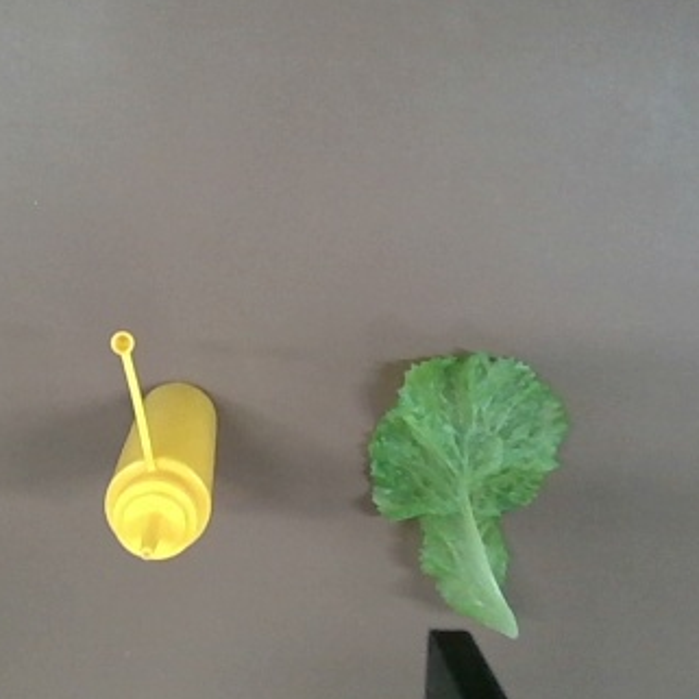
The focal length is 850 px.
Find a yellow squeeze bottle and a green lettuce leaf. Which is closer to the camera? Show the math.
Yellow squeeze bottle: at (162, 484), depth ≈ 37.0 cm
Green lettuce leaf: at (462, 451), depth ≈ 50.2 cm
Compare the depths: 37.0 < 50.2
Closer: yellow squeeze bottle
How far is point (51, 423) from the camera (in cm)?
51.5
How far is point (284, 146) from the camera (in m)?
0.48
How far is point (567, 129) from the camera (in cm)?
48.1
